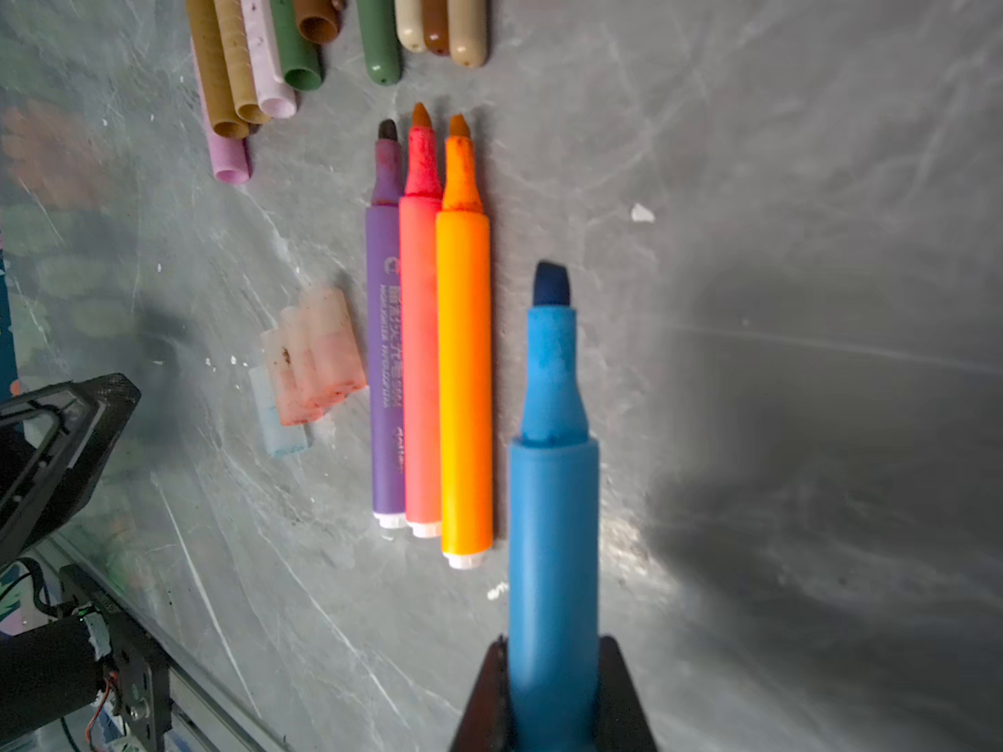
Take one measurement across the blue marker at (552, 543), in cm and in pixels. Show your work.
Actual span ~ 1.3 cm
Opposite edges: (511, 543), (597, 544)
Span in the image = sqrt((597 - 511)**2 + (544 - 543)**2) = 86 px
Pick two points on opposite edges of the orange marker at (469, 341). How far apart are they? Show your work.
Actual span ~ 1.5 cm
Opposite edges: (439, 342), (490, 341)
Span in the image = sqrt((490 - 439)**2 + (342 - 341)**2) = 51 px
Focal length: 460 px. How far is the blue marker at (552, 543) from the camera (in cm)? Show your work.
Depth = focal length * actual span / span in the image = 460 * 1.3 / 86 = 7.0 cm
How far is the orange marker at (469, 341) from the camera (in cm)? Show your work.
Depth = focal length * actual span / span in the image = 460 * 1.5 / 51 = 13.5 cm
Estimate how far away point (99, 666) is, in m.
0.335
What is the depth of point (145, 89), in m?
0.251
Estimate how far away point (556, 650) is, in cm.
6.8
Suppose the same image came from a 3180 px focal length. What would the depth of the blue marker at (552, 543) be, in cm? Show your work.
Depth = focal length * actual span / span in the image = 3180 * 1.3 / 86 = 48.1 cm
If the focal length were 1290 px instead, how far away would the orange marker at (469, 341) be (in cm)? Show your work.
Depth = focal length * actual span / span in the image = 1290 * 1.5 / 51 = 37.9 cm
